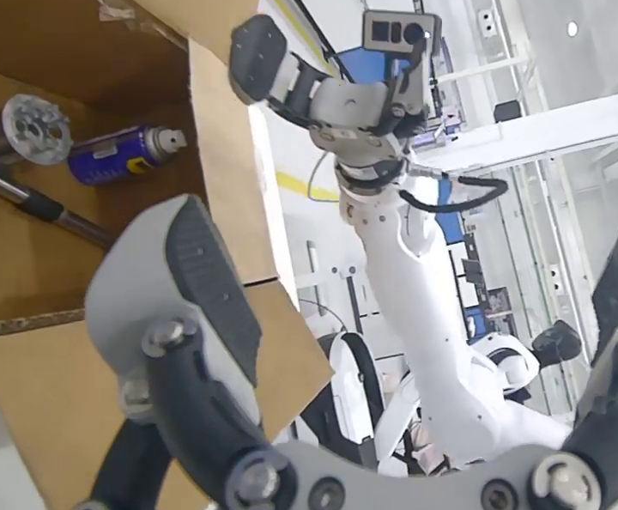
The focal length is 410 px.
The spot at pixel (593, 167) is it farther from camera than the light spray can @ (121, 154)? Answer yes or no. yes
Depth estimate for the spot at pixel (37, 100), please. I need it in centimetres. 36.5 centimetres.
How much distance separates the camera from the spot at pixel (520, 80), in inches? That's 225.9 inches.
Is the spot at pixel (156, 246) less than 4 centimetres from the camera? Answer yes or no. no
